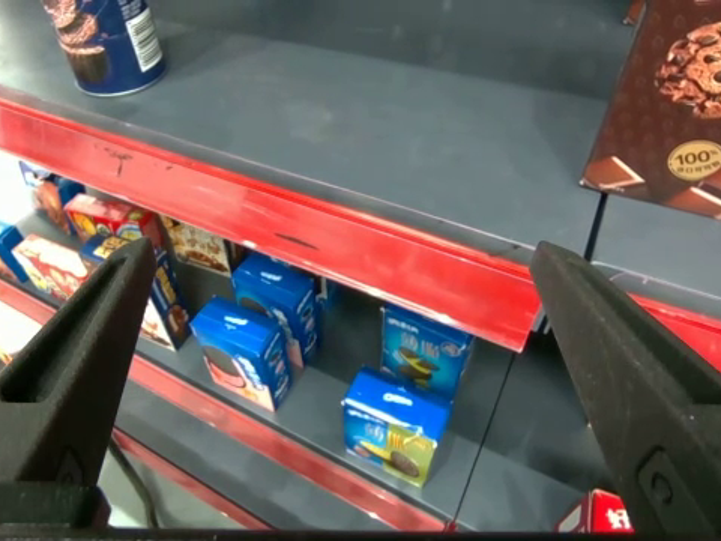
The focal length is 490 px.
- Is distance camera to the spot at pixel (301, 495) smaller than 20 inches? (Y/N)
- N
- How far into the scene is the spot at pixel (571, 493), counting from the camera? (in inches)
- 22.6 inches
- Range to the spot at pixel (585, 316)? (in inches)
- 4.1 inches
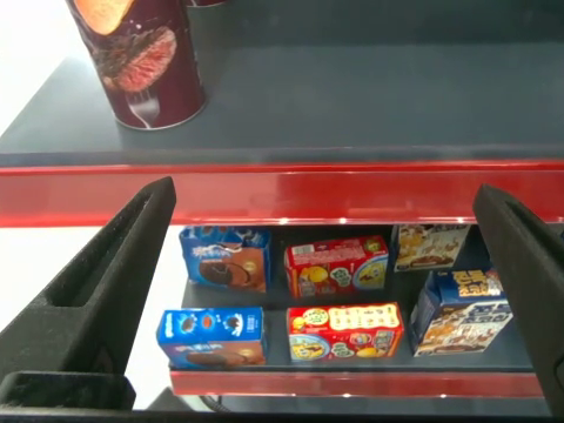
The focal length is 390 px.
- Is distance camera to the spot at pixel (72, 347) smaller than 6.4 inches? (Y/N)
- Y
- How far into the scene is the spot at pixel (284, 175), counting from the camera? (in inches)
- 9.1 inches
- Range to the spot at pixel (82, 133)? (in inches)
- 9.9 inches
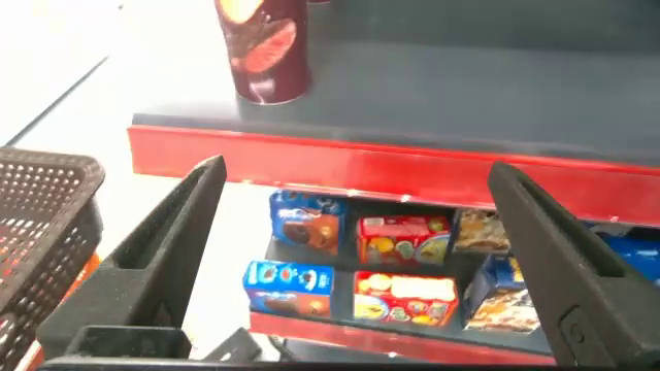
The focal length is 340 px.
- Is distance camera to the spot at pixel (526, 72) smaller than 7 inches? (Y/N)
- N
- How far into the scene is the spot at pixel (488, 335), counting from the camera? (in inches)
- 19.6 inches
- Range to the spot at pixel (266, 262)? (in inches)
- 19.4 inches
